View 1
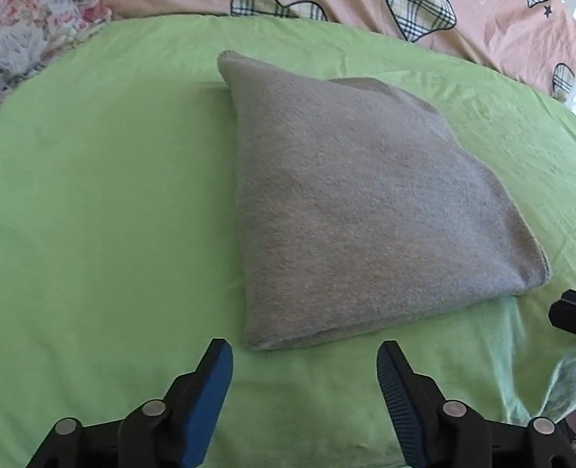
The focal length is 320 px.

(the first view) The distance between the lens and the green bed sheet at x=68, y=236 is 18.1 centimeters.
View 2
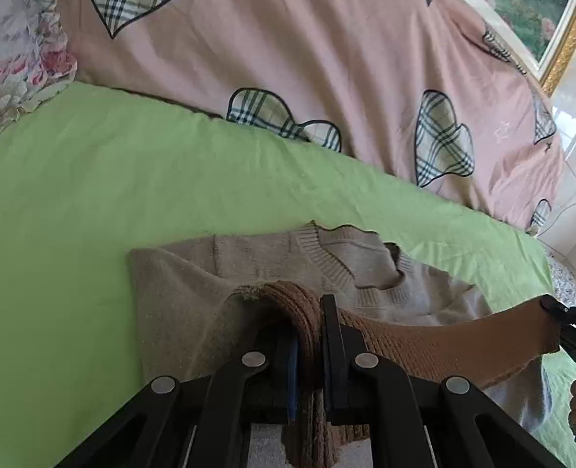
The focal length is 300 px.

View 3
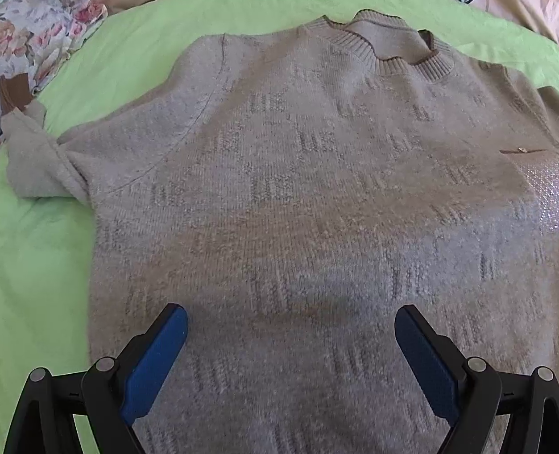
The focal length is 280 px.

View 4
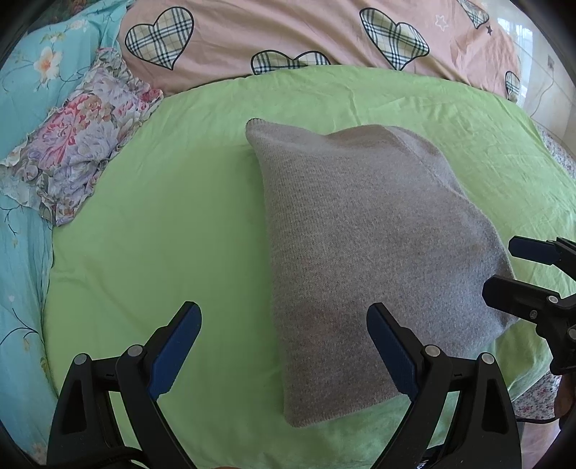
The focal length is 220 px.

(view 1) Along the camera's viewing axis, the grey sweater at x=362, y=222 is 17.1 centimeters out.
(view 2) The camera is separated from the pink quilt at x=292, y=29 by 31.4 centimeters.
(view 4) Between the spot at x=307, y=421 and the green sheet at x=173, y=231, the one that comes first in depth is the spot at x=307, y=421.
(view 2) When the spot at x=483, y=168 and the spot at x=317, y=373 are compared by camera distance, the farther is the spot at x=483, y=168.
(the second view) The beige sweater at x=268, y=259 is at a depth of 27.9 centimeters.
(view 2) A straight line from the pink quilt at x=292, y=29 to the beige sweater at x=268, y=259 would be 29.2 centimeters long.
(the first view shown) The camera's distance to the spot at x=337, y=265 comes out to 15.3 centimeters.
